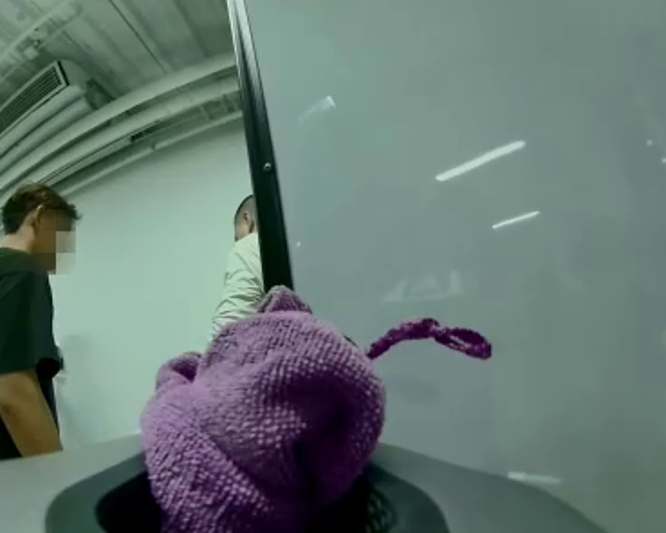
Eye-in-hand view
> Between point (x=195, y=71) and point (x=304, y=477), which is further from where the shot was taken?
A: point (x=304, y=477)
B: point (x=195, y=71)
B: point (x=195, y=71)
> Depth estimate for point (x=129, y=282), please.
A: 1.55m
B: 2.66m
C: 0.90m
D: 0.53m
A: 1.55m
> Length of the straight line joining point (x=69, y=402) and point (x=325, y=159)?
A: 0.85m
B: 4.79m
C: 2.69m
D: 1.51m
C: 2.69m
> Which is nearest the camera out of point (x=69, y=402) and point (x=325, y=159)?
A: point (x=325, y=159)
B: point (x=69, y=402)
A: point (x=325, y=159)
